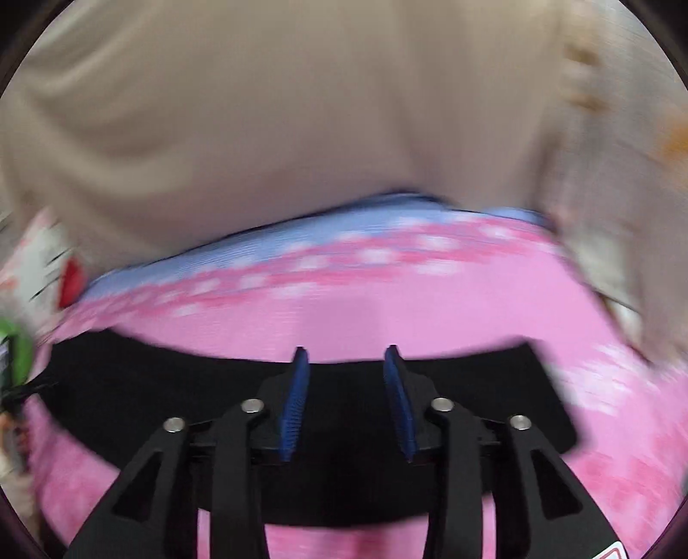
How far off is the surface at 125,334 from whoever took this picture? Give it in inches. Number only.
13

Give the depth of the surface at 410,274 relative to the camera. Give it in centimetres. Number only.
34

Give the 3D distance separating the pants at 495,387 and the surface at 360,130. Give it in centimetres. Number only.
37

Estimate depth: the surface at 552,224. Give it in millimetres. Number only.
307

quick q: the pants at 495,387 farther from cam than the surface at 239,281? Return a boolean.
False

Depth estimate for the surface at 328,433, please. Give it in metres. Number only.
0.19

